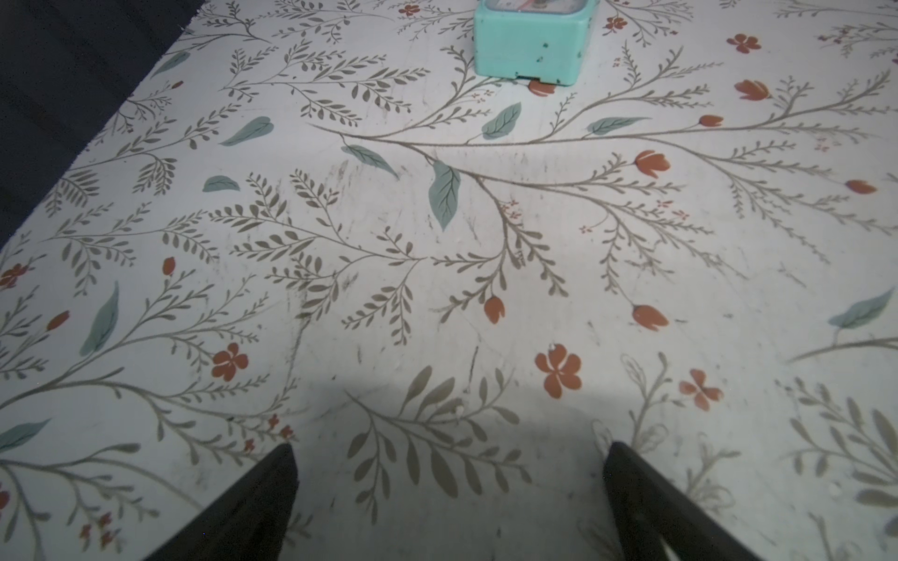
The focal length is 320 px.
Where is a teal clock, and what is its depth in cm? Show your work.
Position in the image: (531, 38)
Opposite edges: (474, 43), (585, 43)
Span in the image = 585 − 474 = 111 px
Real span ≈ 5.8 cm
Distance = focal length × real span ÷ span in the image = 320 × 5.8 ÷ 111 = 16.7 cm
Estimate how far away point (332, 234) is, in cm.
14.9
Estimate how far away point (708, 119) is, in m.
0.157
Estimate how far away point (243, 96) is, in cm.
20.7
